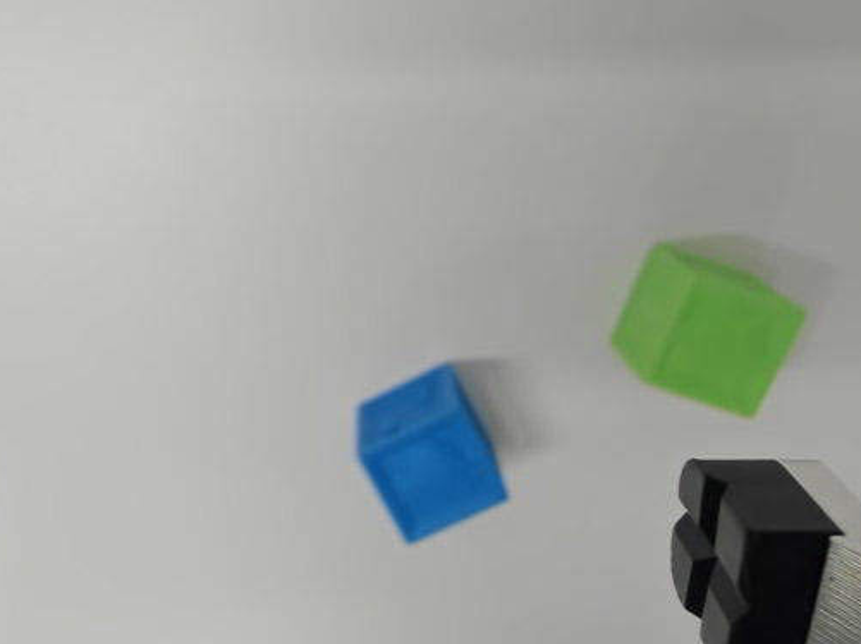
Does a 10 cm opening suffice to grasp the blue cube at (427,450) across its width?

Yes

